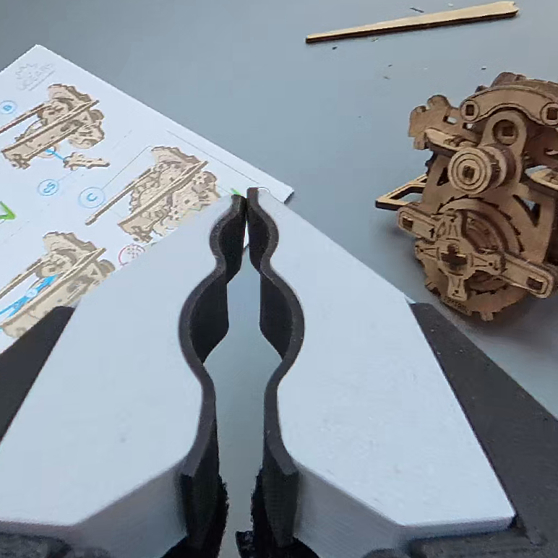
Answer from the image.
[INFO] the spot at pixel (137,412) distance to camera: 8 cm
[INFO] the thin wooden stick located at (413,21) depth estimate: 27 cm
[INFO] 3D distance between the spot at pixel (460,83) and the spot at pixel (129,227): 16 cm
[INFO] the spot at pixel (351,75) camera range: 26 cm
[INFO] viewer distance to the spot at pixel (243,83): 25 cm
